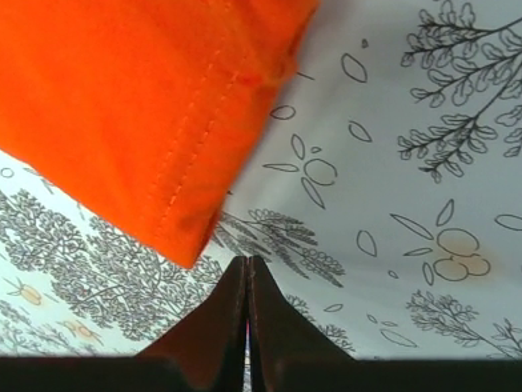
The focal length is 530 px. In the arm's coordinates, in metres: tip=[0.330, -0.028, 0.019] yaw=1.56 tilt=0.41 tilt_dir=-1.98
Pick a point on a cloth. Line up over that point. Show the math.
Cloth: pixel (123, 14)
Where the gripper would land: (258, 246)
Gap right in the picture: about -0.030 m
Gap up in the picture: about 0.069 m
Picture right, in the arm's axes = (cos(yaw), sin(yaw)) = (cos(1.56), sin(1.56)) = (0.011, 1.000)
Picture up, in the arm's axes = (-sin(yaw), cos(yaw)) = (-1.000, 0.011)
Move = gap right * picture right + gap up * picture up = -0.030 * (0.011, 1.000) + 0.069 * (-1.000, 0.011) = (-0.069, -0.029) m
Goal = tip + move = (0.330, -0.028) + (-0.069, -0.029) = (0.261, -0.057) m
Length of the move = sqrt((-0.069)^2 + (-0.029)^2) = 0.075 m
Lined up before moving (within 0.02 m)? 0.075 >= 0.02, so no
